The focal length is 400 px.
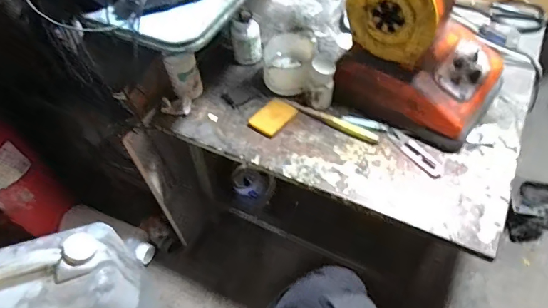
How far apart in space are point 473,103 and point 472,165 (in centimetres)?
9.3

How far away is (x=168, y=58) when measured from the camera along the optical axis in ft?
2.064

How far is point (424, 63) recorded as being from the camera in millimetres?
592

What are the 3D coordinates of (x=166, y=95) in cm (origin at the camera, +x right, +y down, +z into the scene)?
(-17.8, -9.6, 66.4)

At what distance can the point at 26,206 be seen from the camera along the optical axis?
2.690 ft

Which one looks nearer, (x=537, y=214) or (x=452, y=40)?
(x=452, y=40)

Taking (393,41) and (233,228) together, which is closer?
(393,41)

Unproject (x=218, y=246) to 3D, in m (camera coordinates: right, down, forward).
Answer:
(-0.132, 0.219, 0.938)

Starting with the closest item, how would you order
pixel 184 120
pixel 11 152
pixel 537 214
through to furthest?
1. pixel 184 120
2. pixel 11 152
3. pixel 537 214

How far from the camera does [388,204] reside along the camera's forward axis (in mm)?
553

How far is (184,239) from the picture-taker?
91.3cm

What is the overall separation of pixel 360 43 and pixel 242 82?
21.8 centimetres

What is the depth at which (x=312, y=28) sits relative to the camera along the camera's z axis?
29.86 inches

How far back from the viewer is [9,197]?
31.58 inches

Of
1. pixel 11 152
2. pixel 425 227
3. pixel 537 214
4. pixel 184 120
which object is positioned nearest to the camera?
pixel 425 227

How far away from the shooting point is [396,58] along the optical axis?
571mm

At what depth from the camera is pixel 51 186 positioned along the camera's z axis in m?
0.856

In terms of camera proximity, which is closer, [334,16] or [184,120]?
[184,120]

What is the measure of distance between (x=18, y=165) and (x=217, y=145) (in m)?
0.432

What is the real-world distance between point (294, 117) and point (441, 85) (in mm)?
227

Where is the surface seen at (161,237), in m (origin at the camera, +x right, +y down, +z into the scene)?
(-0.260, 0.192, 0.915)

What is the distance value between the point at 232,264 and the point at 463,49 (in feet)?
2.196

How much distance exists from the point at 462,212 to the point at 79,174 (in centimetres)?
78.7
